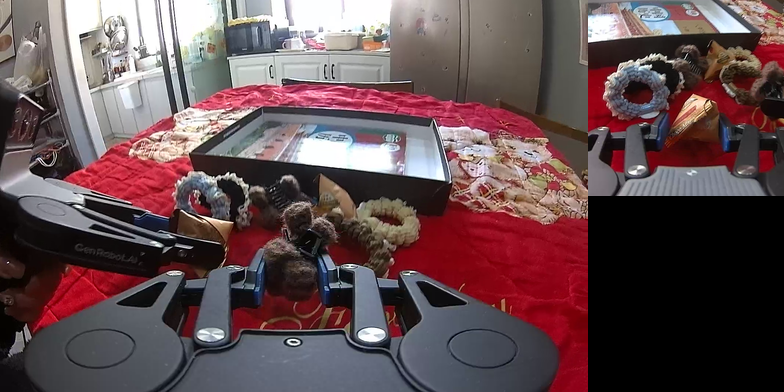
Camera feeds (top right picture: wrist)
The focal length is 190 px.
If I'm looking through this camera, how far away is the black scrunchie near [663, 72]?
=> about 195mm
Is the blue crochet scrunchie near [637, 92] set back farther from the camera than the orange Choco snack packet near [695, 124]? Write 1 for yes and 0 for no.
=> 1
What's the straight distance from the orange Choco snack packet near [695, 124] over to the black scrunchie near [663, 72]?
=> about 81mm
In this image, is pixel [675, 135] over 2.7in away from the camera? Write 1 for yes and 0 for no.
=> 1
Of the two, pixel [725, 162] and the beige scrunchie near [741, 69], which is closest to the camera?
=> pixel [725, 162]
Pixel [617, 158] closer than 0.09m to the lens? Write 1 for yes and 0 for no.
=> 0
